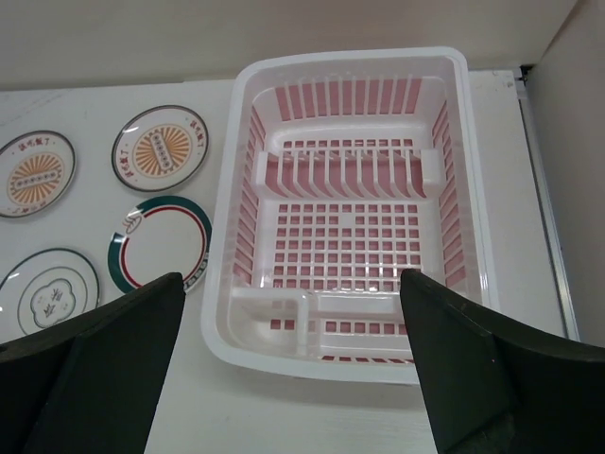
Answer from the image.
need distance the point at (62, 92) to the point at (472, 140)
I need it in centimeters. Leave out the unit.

77.4

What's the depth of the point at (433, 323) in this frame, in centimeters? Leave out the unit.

11.0

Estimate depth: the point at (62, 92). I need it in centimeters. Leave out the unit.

74.9

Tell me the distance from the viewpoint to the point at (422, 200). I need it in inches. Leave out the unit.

22.2

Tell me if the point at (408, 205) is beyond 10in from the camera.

yes

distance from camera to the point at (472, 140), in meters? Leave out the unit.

0.449

